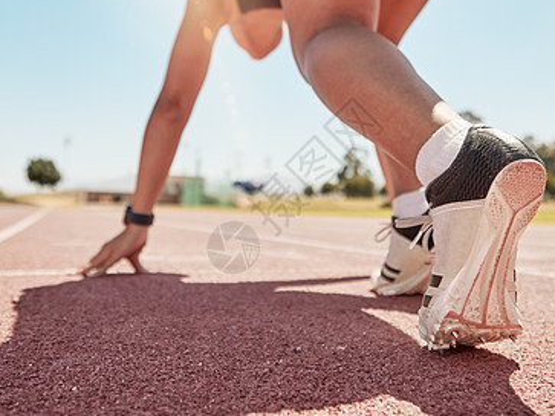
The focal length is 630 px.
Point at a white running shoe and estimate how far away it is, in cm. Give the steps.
Position in the image: (479, 239)
Edge pixels: (459, 343), (500, 132)
Apparent size = √((500 − 459)² + (343 − 132)²) = 215 px
Real size ≈ 24.0 cm
Depth = focal length × real size ÷ apparent size = 630 × 24.0 ÷ 215 = 70.3 cm
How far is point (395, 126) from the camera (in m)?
0.776
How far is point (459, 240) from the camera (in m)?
0.720
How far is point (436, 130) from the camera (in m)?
0.742
